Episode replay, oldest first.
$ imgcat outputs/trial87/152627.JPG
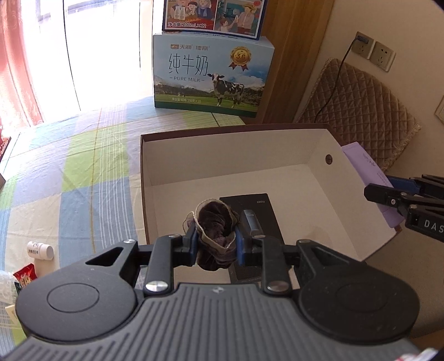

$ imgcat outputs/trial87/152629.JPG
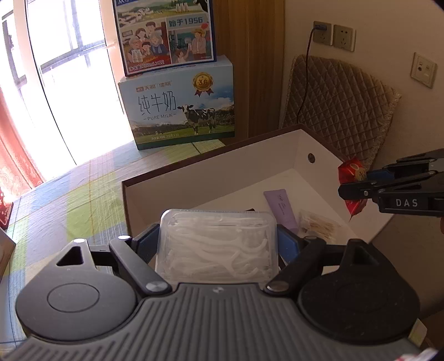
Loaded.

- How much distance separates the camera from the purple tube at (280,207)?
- 35.1 cm
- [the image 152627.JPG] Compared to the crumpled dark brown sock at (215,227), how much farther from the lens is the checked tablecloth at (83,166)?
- 21.7 cm
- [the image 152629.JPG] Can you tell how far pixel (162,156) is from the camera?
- 51.0 cm
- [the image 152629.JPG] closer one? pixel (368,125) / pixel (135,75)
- pixel (135,75)
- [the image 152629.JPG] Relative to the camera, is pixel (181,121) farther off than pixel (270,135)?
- yes
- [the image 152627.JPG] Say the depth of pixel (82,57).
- 105.1 cm
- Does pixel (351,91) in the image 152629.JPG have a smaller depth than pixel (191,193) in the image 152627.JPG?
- no
